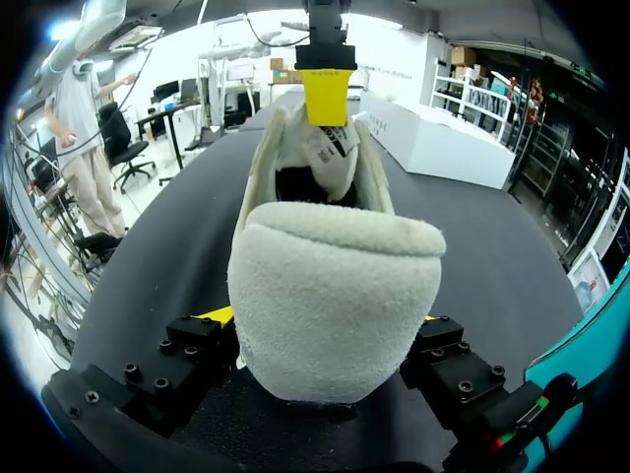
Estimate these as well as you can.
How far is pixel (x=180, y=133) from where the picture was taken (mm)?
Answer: Roughly 1776 millimetres.
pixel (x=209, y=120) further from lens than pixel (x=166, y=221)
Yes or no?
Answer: yes
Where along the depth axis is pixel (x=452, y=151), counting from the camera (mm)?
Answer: Roughly 290 millimetres.
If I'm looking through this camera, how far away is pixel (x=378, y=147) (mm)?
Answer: Depth: 408 millimetres.
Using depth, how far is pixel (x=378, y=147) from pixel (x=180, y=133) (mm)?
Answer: My estimate is 2335 millimetres.
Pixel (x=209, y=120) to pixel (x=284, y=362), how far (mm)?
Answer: Straight line: 2130 millimetres.
